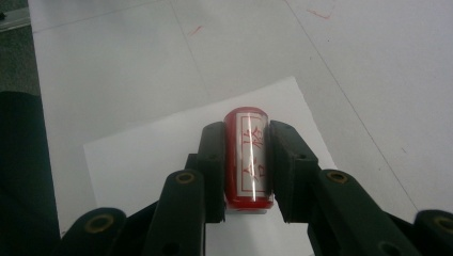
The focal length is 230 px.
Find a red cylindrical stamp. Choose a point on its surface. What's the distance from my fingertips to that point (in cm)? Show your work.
Where the fingertips would meet: at (244, 141), depth ~ 11.2 cm
Red cylindrical stamp: at (249, 196), depth ~ 8.4 cm
Ahead = object depth - fingertip depth = 8.4 - 11.2 = -2.8 cm
Right of the fingertips ~ 0.0 cm
Down from the fingertips ~ 1.9 cm
Total distance = sqrt(ahead**2 + right**2 + down**2) = sqrt((-2.8)**2 + 0.0**2 + 1.9**2) = 3.4 cm
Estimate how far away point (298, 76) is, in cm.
17.0
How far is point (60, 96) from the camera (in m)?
0.16
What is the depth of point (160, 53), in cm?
17.1
